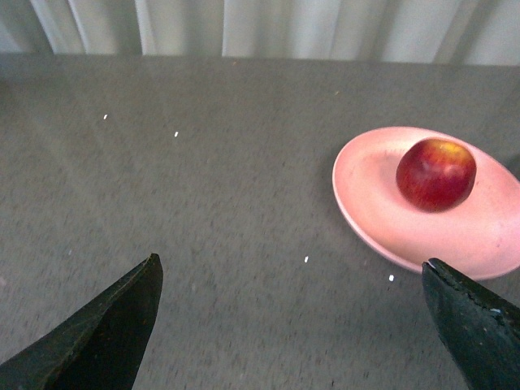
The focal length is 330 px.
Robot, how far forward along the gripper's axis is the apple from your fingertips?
It's 22.9 cm.

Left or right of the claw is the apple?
I'm going with right.

